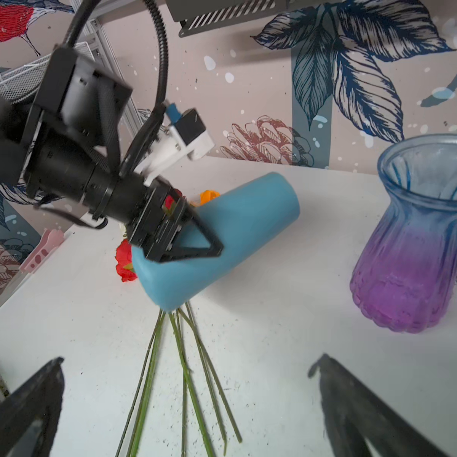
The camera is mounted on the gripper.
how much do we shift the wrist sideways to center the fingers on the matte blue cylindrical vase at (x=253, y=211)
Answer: right: 79 mm
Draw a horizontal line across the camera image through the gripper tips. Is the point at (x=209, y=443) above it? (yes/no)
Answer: no
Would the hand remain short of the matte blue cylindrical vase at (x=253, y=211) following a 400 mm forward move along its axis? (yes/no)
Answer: no
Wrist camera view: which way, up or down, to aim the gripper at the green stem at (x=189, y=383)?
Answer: down
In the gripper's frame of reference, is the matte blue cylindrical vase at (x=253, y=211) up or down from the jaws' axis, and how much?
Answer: down: 43 mm
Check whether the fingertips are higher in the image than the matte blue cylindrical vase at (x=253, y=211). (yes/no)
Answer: no
